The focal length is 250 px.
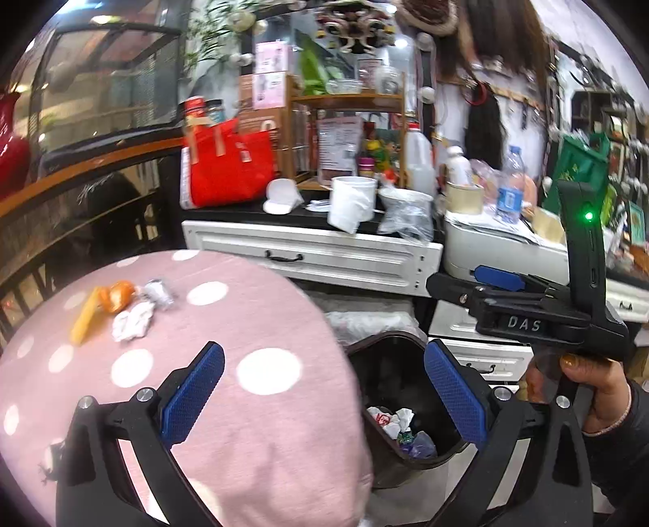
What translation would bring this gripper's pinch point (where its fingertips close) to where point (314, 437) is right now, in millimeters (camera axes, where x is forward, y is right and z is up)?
(59, -10, -115)

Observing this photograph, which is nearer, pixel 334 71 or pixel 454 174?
pixel 454 174

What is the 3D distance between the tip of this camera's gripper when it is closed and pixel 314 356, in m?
0.162

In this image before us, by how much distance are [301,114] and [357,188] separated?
59.0 cm

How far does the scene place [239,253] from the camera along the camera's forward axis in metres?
0.707

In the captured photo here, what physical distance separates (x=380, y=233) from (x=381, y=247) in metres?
0.052

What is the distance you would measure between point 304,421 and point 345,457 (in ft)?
0.177

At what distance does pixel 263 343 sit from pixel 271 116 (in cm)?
78.3

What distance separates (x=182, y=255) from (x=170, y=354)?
1.061 feet

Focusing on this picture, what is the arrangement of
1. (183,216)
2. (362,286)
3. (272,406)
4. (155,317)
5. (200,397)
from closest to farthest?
(200,397), (272,406), (155,317), (362,286), (183,216)

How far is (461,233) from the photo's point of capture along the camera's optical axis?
481 mm

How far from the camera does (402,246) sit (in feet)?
1.829

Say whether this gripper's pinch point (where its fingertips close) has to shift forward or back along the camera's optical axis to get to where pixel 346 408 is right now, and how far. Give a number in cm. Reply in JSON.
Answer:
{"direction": "forward", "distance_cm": 8.7}

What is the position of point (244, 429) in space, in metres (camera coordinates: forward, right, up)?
(0.193, -0.077, -0.148)

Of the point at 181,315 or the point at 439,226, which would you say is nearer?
the point at 181,315

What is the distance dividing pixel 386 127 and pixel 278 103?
1.372 feet

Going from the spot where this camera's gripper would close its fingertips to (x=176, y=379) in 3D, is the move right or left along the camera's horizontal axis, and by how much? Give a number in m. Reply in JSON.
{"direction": "left", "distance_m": 0.056}

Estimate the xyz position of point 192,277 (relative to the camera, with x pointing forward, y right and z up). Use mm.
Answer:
(433, -255, -10)

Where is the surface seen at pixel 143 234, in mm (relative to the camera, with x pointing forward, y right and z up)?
(1131, -1036, 218)

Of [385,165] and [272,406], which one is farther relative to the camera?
[385,165]

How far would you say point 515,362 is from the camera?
0.609m

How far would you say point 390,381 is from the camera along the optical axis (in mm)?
593

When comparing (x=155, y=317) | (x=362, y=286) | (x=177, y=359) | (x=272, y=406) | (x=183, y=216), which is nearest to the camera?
(x=272, y=406)

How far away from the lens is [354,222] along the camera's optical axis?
555 mm

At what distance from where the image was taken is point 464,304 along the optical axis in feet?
0.476

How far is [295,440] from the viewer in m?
0.187

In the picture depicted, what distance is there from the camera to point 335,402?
0.225 metres
